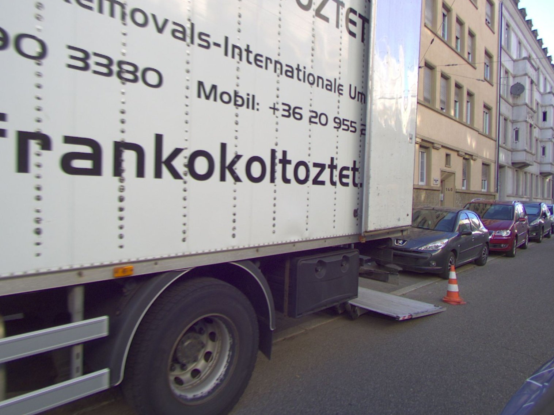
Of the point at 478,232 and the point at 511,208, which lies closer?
the point at 478,232

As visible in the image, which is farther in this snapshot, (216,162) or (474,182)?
(474,182)

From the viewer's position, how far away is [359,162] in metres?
3.67

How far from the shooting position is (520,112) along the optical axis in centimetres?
2844

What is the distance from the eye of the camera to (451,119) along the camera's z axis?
1839 cm

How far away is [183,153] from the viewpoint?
219 centimetres

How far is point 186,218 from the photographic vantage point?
2235mm

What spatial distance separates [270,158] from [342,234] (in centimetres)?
116

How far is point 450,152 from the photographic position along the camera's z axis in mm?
19064

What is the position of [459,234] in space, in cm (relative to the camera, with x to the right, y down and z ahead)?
(384, 54, 806)

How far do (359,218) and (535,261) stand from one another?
28.9 feet

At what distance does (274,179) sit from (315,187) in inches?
20.7

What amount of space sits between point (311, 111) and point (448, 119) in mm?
17350

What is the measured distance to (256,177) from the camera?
2.65m

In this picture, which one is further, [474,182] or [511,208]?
[474,182]

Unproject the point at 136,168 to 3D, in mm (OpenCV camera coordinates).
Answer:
(-798, -214, 1994)

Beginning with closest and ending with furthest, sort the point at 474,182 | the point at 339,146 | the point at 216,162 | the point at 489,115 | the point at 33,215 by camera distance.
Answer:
the point at 33,215, the point at 216,162, the point at 339,146, the point at 474,182, the point at 489,115

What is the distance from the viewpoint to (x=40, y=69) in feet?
5.14

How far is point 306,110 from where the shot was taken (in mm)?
2886

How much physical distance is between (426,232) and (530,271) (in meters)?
2.72

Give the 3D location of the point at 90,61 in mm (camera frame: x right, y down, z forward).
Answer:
(-922, -695, 1706)

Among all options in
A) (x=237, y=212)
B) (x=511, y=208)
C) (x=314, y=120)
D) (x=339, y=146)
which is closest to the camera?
(x=237, y=212)

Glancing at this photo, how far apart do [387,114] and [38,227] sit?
3.24m
